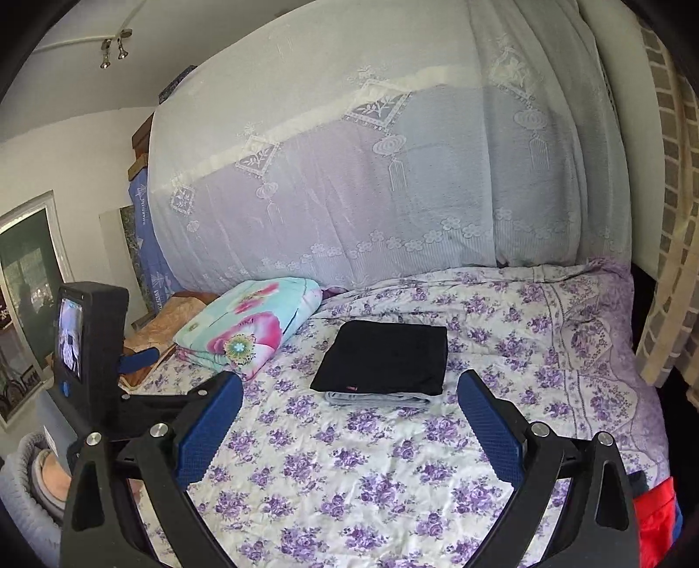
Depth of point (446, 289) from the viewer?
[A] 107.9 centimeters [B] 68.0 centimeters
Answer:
B
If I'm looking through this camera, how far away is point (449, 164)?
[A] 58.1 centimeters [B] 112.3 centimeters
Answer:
A
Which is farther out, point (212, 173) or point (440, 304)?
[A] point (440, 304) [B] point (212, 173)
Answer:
B
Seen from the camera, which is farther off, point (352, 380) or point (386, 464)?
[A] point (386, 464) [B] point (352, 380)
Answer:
B
